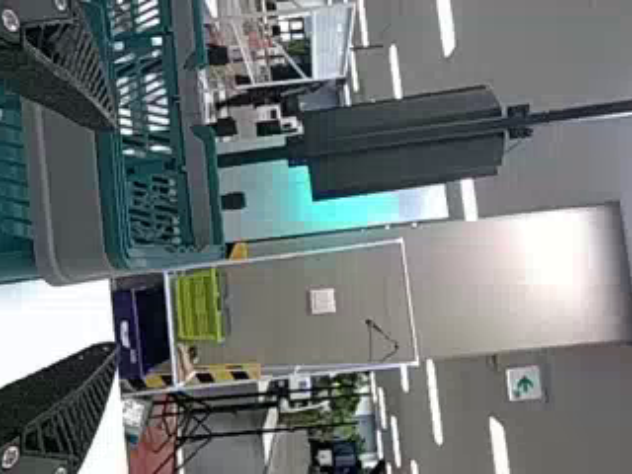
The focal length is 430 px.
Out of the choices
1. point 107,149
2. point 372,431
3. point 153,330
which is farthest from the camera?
point 372,431

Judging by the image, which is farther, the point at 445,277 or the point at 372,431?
the point at 372,431

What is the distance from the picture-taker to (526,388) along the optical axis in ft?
10.055

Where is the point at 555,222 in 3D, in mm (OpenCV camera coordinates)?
(1208, -75, 2246)

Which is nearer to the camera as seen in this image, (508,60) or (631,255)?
(631,255)

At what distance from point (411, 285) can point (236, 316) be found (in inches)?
36.51

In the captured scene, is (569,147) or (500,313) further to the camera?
(569,147)

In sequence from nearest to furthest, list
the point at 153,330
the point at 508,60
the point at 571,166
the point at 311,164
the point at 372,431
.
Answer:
the point at 311,164 → the point at 153,330 → the point at 571,166 → the point at 508,60 → the point at 372,431

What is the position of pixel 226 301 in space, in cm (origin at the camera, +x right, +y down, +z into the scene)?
(-46.1, 32.6, 215.6)

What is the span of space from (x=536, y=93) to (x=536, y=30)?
418 mm

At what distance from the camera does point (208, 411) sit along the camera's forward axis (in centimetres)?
273.2

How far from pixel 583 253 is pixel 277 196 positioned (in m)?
1.578

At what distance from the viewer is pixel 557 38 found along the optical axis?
2731 millimetres

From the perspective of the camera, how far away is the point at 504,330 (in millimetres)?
2205

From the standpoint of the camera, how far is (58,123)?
0.887 ft

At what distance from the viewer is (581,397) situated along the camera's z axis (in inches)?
100.35

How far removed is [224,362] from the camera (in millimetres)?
2237

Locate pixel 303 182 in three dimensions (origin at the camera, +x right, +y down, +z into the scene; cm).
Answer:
(-7.5, -29.3, 231.6)

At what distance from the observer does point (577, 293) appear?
87.13 inches

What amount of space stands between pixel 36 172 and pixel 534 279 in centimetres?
234.6

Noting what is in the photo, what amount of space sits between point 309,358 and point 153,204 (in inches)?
71.19

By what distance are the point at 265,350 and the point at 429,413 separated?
3.023 metres

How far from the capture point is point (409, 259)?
2.236 metres
